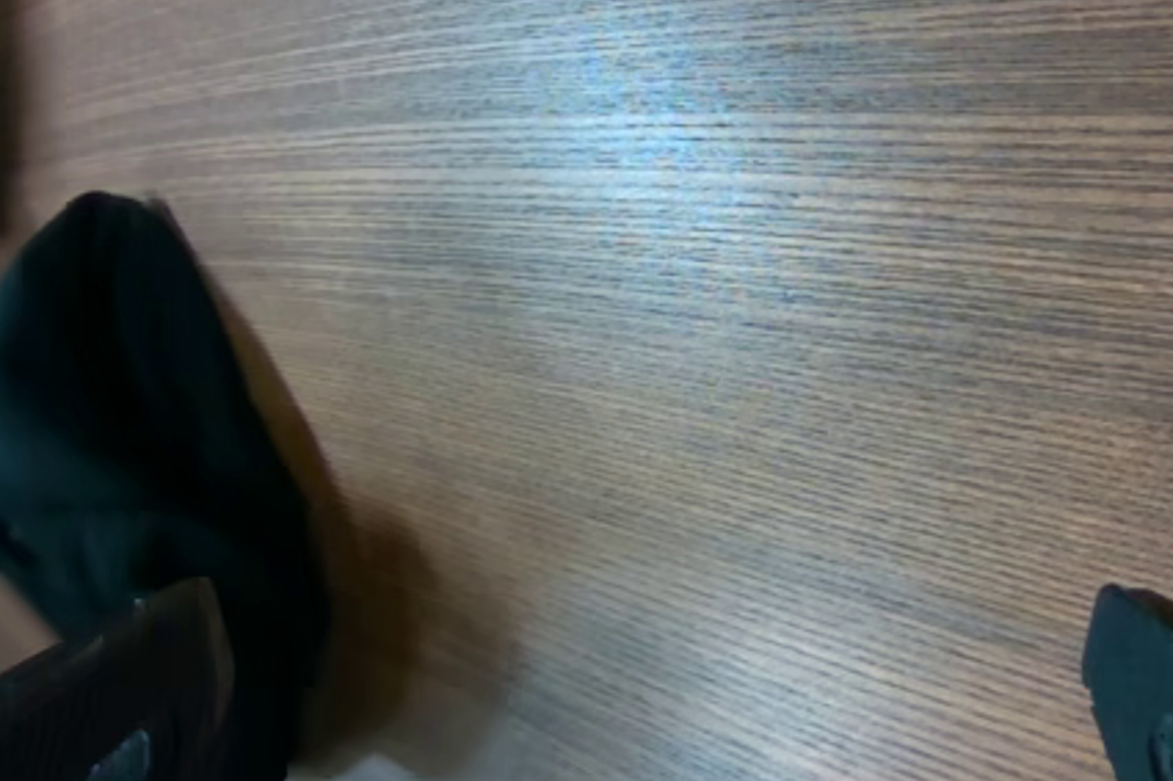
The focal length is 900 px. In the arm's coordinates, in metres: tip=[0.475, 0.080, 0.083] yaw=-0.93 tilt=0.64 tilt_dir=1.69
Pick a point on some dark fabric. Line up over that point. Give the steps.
Dark fabric: at (97, 467)
Going straight down, the gripper lands at: (942, 428)
Gap right in the picture ≈ -0.267 m
Gap up in the picture ≈ -0.047 m
Picture right, in the arm's axes = (cos(yaw), sin(yaw)) = (cos(-0.93), sin(-0.93)) = (0.598, -0.802)
Picture up, in the arm's axes = (-sin(yaw), cos(yaw)) = (0.802, 0.598)
Move = gap right × picture right + gap up × picture up = -0.267 × (0.598, -0.802) + (-0.047) × (0.802, 0.598) = (-0.197, 0.186) m
New position = tip + move = (0.475, 0.080) + (-0.197, 0.186) = (0.278, 0.266) m
Distance to move = √((-0.197)² + 0.186²) = 0.271 m
Lined up before moving (within 0.02 m)? 0.271 ≥ 0.02, so no
